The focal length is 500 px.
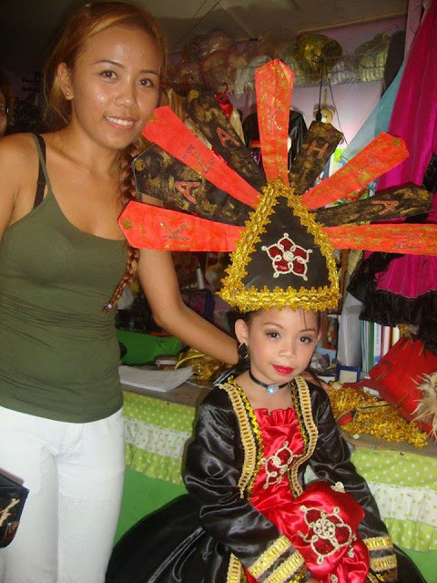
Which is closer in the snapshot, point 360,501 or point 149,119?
point 149,119

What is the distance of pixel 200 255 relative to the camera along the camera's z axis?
3.42 meters

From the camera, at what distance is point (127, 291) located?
10.6 feet

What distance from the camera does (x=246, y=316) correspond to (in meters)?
1.31

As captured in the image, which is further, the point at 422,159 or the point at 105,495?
the point at 422,159

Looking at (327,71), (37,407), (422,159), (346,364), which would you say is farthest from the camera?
(327,71)

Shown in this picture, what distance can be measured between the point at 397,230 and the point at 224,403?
0.61 m

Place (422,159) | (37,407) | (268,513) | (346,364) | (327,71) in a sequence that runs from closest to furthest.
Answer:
(37,407) → (268,513) → (422,159) → (346,364) → (327,71)

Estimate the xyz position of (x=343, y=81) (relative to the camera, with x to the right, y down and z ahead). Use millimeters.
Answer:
(823, -1379, 3297)

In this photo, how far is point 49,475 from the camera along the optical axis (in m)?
1.05

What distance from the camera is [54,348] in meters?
1.06

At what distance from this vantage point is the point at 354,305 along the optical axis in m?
2.48

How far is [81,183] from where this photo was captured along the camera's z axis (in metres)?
1.10

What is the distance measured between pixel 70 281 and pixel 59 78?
18.4 inches

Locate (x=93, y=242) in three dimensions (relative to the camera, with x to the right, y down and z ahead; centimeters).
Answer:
(-27, -10, 108)

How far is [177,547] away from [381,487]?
2.15 ft

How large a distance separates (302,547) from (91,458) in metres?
0.54

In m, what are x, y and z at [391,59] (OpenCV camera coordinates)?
(0.89, -1.19, 2.57)

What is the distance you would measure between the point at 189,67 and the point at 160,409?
2486mm

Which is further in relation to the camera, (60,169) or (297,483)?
(297,483)

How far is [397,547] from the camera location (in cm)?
139

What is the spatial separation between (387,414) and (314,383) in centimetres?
43

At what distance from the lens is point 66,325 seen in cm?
108
